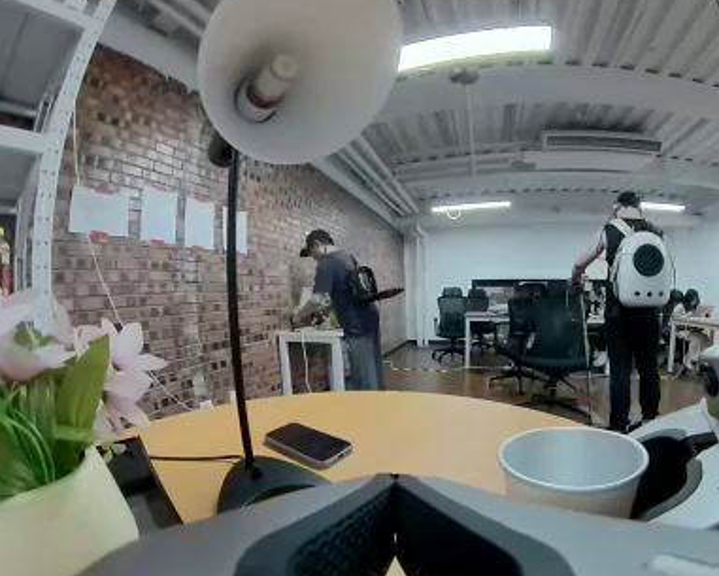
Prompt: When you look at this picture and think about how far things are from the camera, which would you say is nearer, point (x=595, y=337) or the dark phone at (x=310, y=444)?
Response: the dark phone at (x=310, y=444)

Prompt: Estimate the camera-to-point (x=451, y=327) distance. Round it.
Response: roughly 14 feet

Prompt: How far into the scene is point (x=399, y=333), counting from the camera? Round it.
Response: roughly 17 feet

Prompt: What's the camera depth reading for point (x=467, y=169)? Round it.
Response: roughly 11 feet

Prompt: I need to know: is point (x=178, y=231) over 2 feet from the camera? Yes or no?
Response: yes

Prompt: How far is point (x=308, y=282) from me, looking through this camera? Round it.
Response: roughly 9 feet

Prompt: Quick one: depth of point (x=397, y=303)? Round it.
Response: roughly 17 feet

